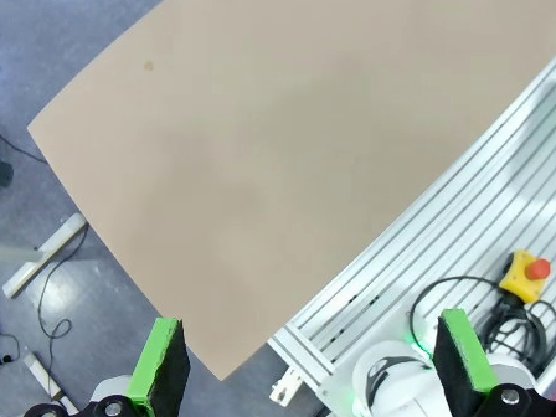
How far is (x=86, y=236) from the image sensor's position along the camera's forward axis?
1.67 m

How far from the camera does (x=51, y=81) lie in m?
1.80

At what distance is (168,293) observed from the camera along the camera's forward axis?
70.8 centimetres

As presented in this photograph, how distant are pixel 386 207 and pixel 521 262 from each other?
0.981 ft

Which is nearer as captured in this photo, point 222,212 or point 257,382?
point 222,212

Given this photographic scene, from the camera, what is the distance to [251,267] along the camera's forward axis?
2.309ft

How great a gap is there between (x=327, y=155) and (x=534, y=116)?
49.6 centimetres

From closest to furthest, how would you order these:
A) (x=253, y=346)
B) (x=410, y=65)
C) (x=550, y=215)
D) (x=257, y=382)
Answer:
(x=253, y=346) → (x=410, y=65) → (x=550, y=215) → (x=257, y=382)

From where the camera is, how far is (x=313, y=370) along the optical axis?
803 millimetres

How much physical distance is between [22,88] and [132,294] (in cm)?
109.5

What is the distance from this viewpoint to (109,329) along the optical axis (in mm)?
1599

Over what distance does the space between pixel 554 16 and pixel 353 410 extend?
2.851 ft

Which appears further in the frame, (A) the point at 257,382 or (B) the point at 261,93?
(A) the point at 257,382

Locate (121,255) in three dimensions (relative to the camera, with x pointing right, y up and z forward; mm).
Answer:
(-264, -78, 726)

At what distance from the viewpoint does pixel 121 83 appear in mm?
775

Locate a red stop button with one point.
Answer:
[531, 269]

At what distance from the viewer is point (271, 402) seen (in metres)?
1.52

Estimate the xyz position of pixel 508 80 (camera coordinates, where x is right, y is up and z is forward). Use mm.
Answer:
(413, 233, 718)
